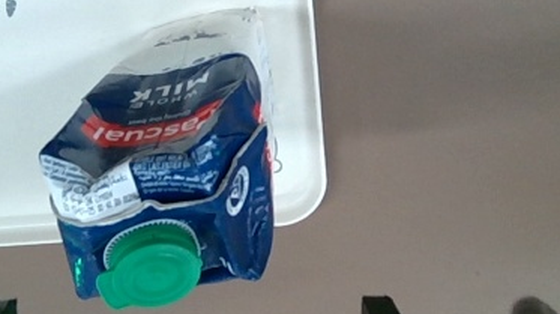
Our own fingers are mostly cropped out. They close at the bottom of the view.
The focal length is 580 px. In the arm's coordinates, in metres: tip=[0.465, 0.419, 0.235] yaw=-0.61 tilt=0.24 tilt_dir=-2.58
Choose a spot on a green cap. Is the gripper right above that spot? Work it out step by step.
Green cap: at (153, 262)
Spot straight below the gripper: (203, 247)
Error right in the image ≈ -0.015 m
Error up in the image ≈ -0.002 m
Image right, in the arm's axes = (cos(yaw), sin(yaw)) = (cos(-0.61), sin(-0.61)) = (0.820, -0.573)
Image up, in the arm's axes = (-sin(yaw), cos(yaw)) = (0.573, 0.820)
Move = error right · image right + error up · image up = -0.015 · (0.820, -0.573) + (-0.002) · (0.573, 0.820) = (-0.013, 0.007) m
New position = tip + move = (0.465, 0.419) + (-0.013, 0.007) = (0.452, 0.426) m
Length of the move = √((-0.013)² + 0.007²) = 0.015 m
Lined up (within 0.02 m)? 0.015 < 0.02, so yes
